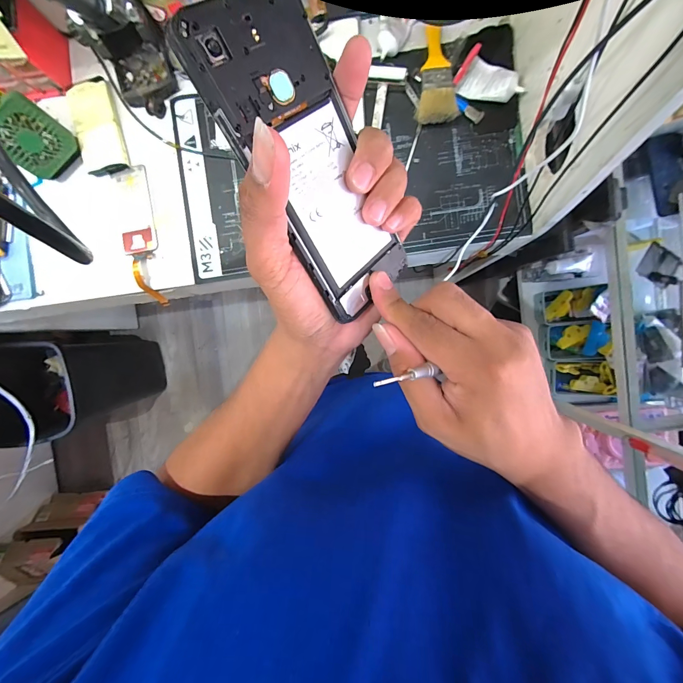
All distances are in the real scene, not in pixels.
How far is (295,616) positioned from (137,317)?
60.12 inches

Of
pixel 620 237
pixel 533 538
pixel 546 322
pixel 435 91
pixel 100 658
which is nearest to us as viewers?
pixel 100 658

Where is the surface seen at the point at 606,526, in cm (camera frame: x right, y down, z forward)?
(18.1, 12.6, 21.9)

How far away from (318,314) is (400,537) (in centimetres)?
13.4

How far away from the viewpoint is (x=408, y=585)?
0.516ft

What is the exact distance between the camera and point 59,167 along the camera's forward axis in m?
0.572

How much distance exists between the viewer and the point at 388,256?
220 mm

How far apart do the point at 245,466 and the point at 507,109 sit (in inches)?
25.39

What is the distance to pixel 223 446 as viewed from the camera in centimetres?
26.4

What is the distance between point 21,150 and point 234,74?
643 mm

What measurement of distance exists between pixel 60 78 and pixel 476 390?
0.845m

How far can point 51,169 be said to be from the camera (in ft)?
1.854

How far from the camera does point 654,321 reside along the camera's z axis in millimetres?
890

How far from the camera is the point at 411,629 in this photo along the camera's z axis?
0.141m

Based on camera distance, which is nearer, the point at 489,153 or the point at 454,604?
the point at 454,604

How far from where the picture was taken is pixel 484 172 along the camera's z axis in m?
0.532

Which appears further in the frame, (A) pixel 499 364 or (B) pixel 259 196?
(A) pixel 499 364

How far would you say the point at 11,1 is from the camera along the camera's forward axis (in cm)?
45.8

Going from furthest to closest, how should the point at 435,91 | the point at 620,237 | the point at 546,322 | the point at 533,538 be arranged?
the point at 546,322, the point at 620,237, the point at 435,91, the point at 533,538

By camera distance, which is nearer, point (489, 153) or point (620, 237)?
point (489, 153)

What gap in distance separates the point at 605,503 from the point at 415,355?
17.0 centimetres

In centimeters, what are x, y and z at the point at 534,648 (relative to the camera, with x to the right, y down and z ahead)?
(8.3, 13.2, 13.8)

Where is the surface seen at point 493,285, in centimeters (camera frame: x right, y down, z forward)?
(58.8, -21.5, 124.3)
